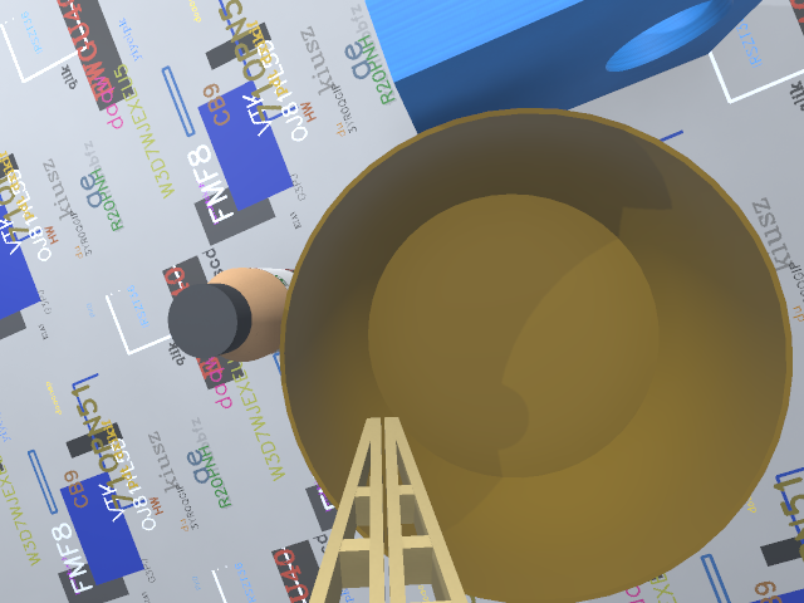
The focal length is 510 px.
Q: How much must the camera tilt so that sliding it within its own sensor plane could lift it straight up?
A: 80 deg
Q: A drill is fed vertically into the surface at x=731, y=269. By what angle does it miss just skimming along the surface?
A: 5 deg
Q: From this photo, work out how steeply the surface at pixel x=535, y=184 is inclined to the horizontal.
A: 61 deg
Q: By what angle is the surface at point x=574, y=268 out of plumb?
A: 90 deg
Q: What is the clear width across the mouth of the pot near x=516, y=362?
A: 7.8 in
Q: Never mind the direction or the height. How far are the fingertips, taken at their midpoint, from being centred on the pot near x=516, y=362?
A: 1.4 in
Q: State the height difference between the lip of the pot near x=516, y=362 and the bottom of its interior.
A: 3.2 in
